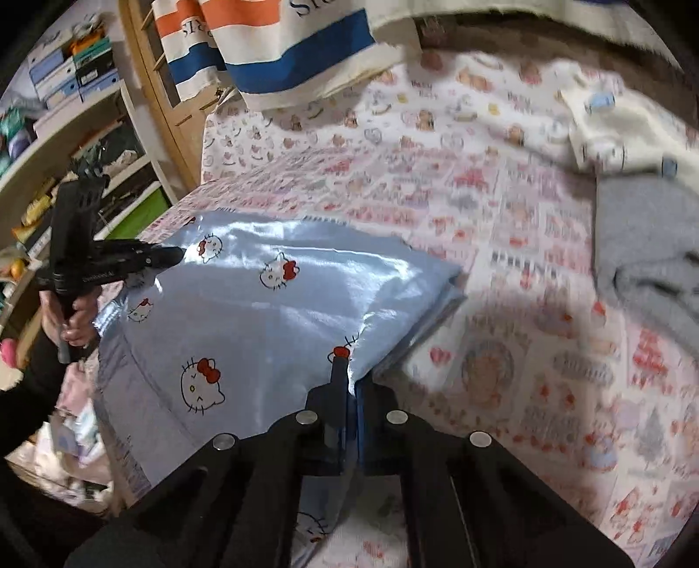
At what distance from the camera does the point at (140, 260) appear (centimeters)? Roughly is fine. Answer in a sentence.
From the viewpoint of this photo, the point at (140, 260) is 20 cm away.
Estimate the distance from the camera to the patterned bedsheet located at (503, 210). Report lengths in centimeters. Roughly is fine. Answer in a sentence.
The scene depth at the patterned bedsheet located at (503, 210) is 20 cm.
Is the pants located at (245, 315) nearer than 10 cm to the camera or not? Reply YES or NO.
NO
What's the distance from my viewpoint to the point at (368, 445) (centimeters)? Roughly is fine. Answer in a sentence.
In this image, the depth of the point at (368, 445) is roughly 7 cm.
